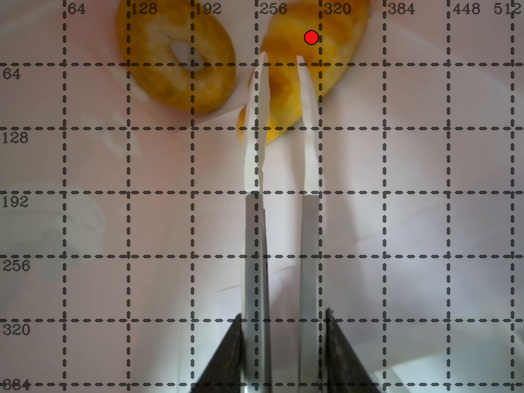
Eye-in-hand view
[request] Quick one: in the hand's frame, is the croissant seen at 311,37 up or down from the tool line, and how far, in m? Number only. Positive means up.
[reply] 0.11
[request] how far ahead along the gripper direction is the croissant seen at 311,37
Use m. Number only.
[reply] 0.13
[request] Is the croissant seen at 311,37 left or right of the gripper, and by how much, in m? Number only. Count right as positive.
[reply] 0.02
